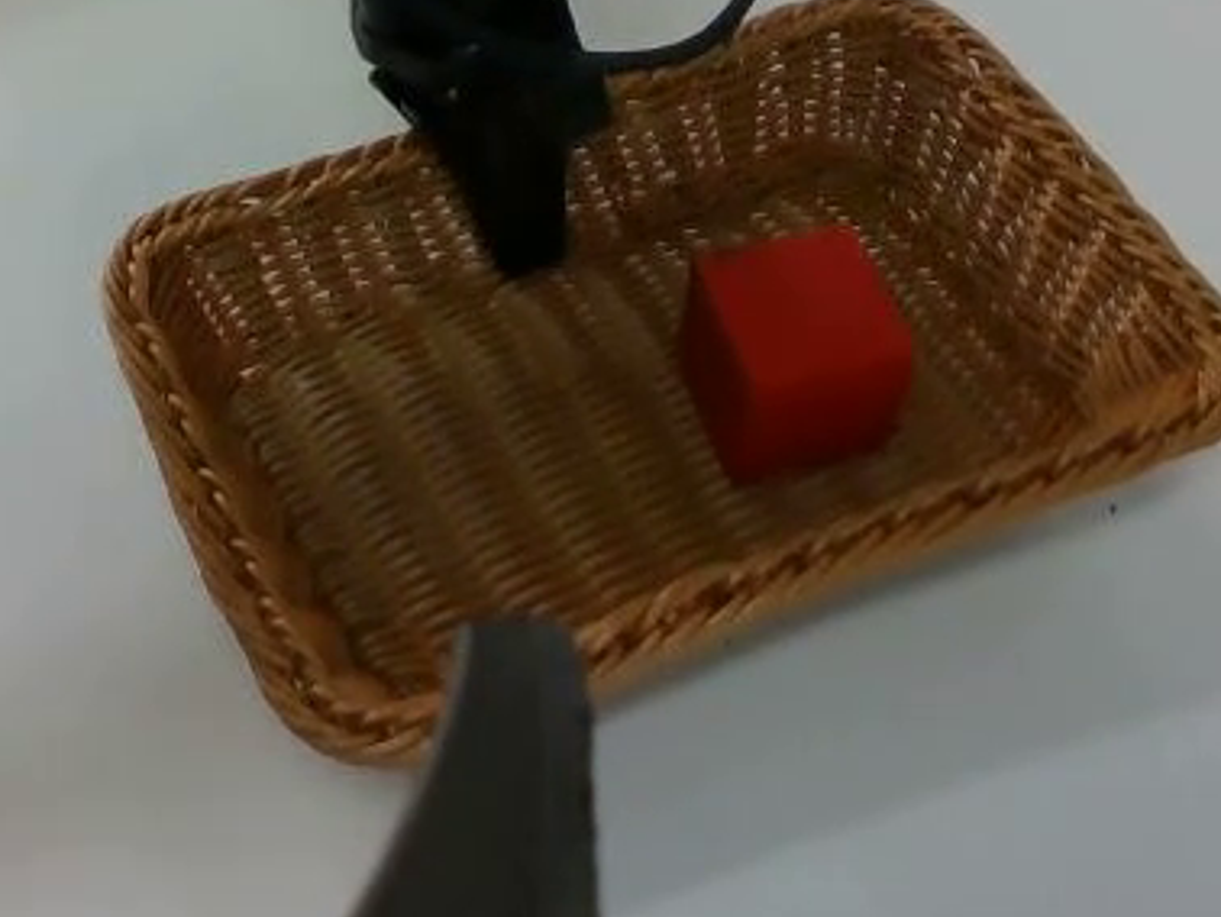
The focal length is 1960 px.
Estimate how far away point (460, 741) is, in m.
0.096
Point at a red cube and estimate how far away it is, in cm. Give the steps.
Location: (799, 353)
Opposite edges: (770, 241), (823, 464)
Span in pixels = √((823 − 770)² + (464 − 241)²) = 229 px
Real span ≈ 7.0 cm
Depth = focal length × real span ÷ span in pixels = 1960 × 7.0 ÷ 229 = 59.9 cm
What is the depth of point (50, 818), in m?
0.535
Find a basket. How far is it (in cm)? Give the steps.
Location: (411, 443)
Opposite edges: (181, 517), (1137, 208)
Span in pixels = √((1137 − 181)² + (517 − 208)²) = 1005 px
Real span ≈ 30.9 cm
Depth = focal length × real span ÷ span in pixels = 1960 × 30.9 ÷ 1005 = 60.3 cm
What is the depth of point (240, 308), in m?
0.614
